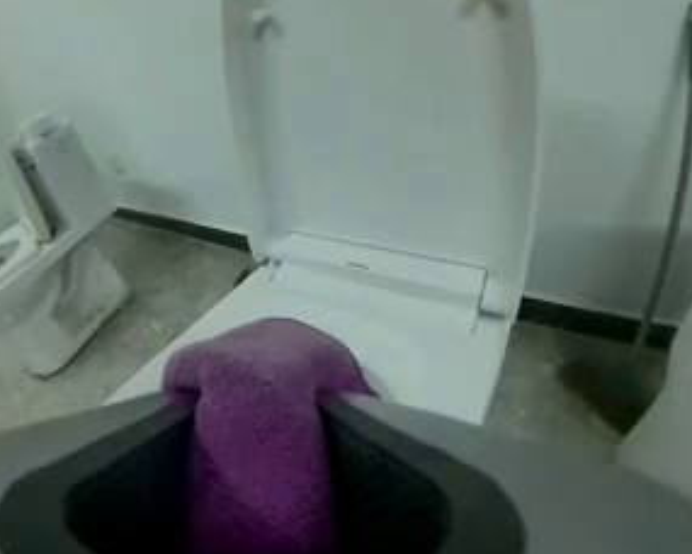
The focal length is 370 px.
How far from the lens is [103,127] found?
1.214 meters

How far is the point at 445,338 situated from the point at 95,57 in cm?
137.1

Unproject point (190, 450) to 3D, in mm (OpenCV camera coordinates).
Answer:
(-39, 47, 89)

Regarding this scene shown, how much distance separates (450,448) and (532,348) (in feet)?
3.357

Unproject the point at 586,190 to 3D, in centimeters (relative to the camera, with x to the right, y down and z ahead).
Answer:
(49.4, -15.6, 69.9)

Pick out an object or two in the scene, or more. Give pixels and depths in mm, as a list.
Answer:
- cloth (253, 492): 84 mm

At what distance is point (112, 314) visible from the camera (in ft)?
4.010

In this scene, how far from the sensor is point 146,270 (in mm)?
1385

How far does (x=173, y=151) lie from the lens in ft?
3.755

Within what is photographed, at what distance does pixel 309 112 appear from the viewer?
45.9 cm

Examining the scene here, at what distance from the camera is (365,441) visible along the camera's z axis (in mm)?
86

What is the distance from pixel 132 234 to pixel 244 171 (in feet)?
4.602

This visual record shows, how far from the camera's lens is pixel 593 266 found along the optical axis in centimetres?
81.3

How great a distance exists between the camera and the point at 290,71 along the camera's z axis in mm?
429

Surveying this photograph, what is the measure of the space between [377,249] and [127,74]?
1060 mm

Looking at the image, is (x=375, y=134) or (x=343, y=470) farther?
(x=375, y=134)

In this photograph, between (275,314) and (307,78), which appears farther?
(275,314)

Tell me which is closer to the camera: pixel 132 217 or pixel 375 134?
pixel 375 134
